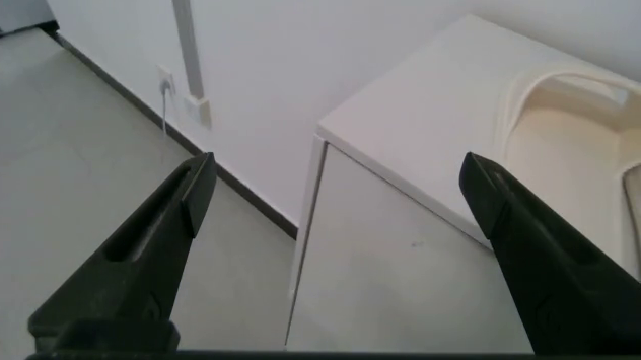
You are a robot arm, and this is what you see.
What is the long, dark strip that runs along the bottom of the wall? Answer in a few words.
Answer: A baseboard
Of the two, pixel (412, 266) and pixel (292, 178), which is closest to the camera?
Answer: Pixel (412, 266)
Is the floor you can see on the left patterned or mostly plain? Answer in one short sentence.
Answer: The floor looks mostly plain, with no bold pattern.
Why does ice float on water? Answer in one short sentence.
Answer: Ice floats because it is less dense than liquid water.
How much more distant from the viewpoint is pixel (342, 227) than pixel (97, 322) in cm?
Answer: About 26.3 centimeters
Looking at this photo, what's the depth of the spot at pixel (635, 193) in cm?
Answer: About 24.9 centimeters
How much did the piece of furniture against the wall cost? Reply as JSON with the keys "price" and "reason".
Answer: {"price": null, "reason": "I can't tell what it cost from a photo."}
